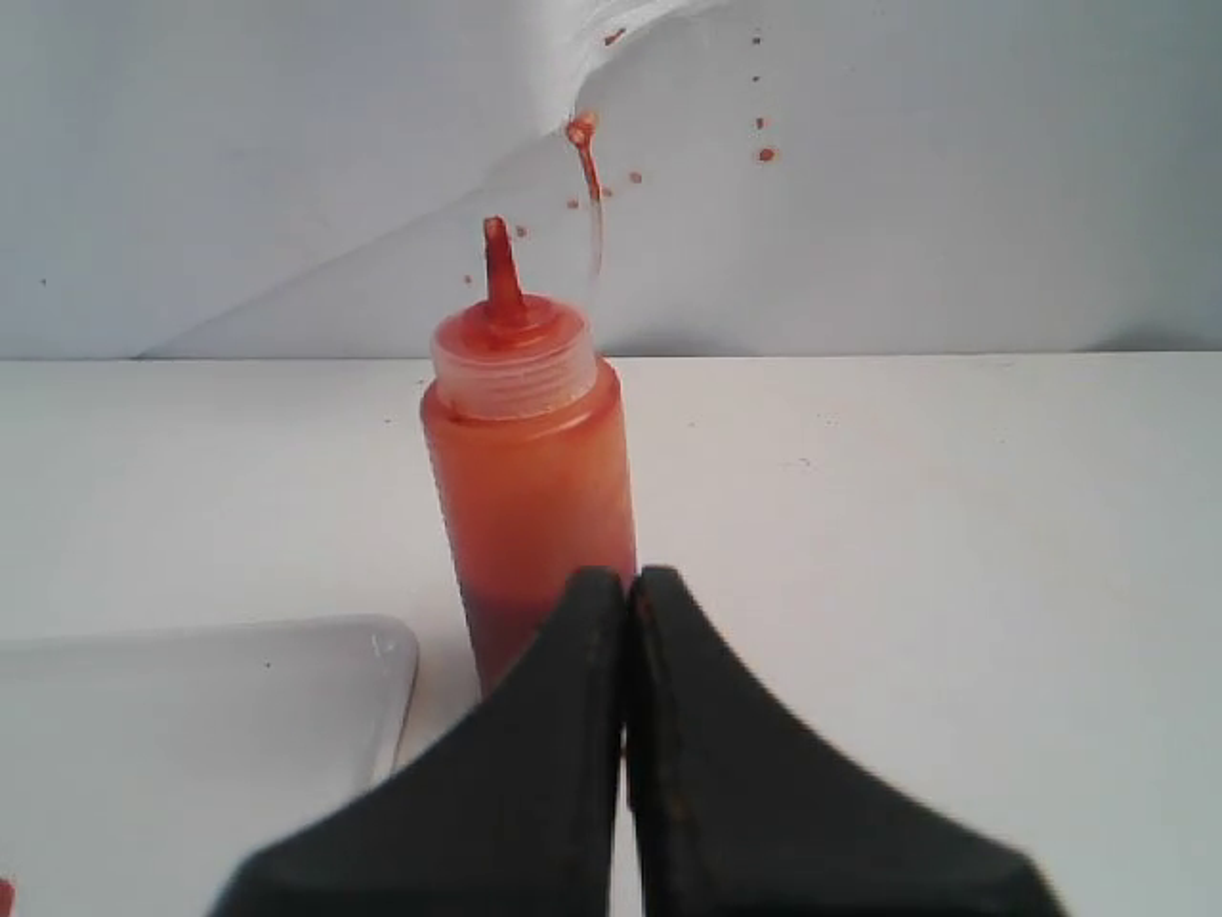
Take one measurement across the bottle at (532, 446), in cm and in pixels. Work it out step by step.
Actual size ≈ 7.3 cm
Endpoints: (431, 469), (625, 426)
Apparent size = √((625 - 431)² + (469 - 426)²) = 199 px
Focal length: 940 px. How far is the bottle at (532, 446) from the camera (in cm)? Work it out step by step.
Depth = focal length × actual size / apparent size = 940 × 7.3 / 199 = 34.5 cm
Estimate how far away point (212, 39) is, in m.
0.602
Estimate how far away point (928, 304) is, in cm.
69.2
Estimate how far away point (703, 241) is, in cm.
69.0
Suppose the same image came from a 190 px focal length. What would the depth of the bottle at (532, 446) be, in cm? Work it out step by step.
Depth = focal length × actual size / apparent size = 190 × 7.3 / 199 = 7.0 cm
